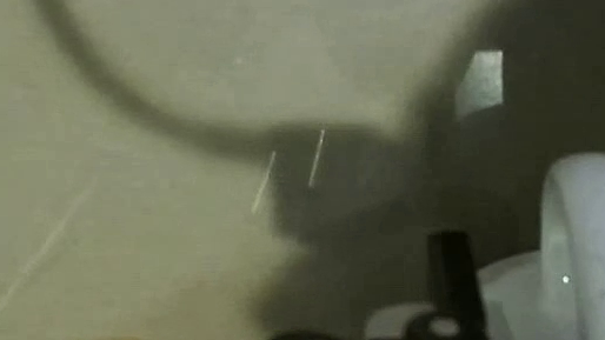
Prompt: How far away does the spot at pixel (552,54) sit from the point where this was shot? A rough figure will do. Answer in a sentence.
Response: The distance between the lens and the spot at pixel (552,54) is 181 mm.

Prompt: Quick one: depth of the spot at pixel (143,124)? A rough figure will do. Answer in a sentence.
Response: From where the picture was taken, the spot at pixel (143,124) is about 202 mm away.

Prompt: Depth reading at the spot at pixel (281,91)? A rough figure will do. Answer in a sentence.
Response: The spot at pixel (281,91) has a depth from the camera of 194 mm.

Prompt: Is distance camera to the spot at pixel (378,139) smaller than 300 mm?
Response: Yes

Prompt: Give me the direct distance from the spot at pixel (281,91) to the spot at pixel (513,81). A rough figure will do. Answer in a sentence.
Response: Going straight from the spot at pixel (281,91) to the spot at pixel (513,81) covers 51 mm.

Prompt: Need depth of the spot at pixel (513,81) from the camera. A rough figure will do. Answer in a sentence.
Response: The camera's distance to the spot at pixel (513,81) comes out to 185 mm.

